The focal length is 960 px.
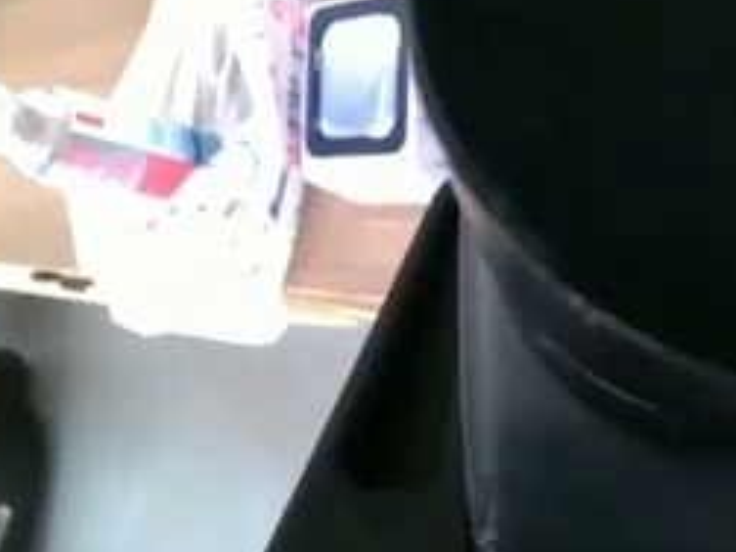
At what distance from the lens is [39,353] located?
231.5 centimetres

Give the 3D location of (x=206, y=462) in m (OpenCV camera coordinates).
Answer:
(-0.282, 0.336, 1.832)

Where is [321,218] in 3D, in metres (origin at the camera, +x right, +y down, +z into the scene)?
(-0.027, -0.036, 0.610)

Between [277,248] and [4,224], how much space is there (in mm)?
418

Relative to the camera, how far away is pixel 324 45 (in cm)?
54.9

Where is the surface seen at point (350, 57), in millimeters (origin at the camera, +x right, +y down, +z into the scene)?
(-8, -121, 534)

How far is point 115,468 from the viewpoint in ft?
6.653

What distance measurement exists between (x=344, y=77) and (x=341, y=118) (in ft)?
0.076

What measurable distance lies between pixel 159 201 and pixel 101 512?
5.043 feet

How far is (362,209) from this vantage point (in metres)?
0.585

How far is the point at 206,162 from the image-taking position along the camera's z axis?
627 mm

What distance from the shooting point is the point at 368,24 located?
0.533 metres

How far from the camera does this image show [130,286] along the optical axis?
0.632 metres

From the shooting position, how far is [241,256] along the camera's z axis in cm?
62.3

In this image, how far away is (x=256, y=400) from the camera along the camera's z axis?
176.7 cm
